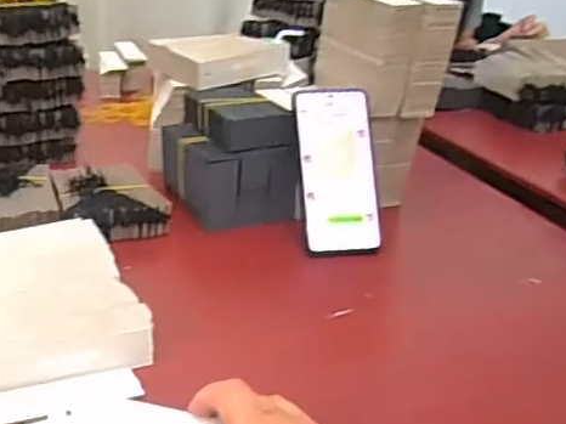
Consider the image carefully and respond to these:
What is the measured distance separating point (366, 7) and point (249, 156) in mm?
181

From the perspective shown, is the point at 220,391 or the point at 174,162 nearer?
the point at 220,391

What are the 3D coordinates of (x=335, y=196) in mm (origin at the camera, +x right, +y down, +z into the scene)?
(47, -13, 691)

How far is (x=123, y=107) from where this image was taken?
3.478 feet

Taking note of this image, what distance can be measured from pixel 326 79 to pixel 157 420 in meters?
0.498

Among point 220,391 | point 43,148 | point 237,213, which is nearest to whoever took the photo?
point 220,391

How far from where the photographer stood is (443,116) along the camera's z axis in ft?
3.734

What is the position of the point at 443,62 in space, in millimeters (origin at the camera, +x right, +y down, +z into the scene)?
(147, -139, 722)

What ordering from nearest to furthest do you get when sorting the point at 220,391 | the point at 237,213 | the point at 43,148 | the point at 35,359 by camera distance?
1. the point at 220,391
2. the point at 35,359
3. the point at 237,213
4. the point at 43,148

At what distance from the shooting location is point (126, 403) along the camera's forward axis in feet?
1.384

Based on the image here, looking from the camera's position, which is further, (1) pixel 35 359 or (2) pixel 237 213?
(2) pixel 237 213

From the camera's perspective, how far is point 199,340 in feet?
2.771

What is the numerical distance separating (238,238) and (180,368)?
22.2cm

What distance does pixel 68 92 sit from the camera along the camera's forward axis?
824mm

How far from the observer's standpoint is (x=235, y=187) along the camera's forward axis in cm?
70.7

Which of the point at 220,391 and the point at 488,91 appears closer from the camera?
the point at 220,391

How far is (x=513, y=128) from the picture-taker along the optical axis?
103.4cm

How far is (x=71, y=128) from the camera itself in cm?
84.4

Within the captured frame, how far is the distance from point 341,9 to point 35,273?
426 mm

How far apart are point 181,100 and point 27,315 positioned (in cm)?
39.0

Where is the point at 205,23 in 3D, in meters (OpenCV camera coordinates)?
(-0.220, -0.513, 1.968)

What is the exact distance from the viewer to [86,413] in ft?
1.360

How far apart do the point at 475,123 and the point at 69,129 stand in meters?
0.583
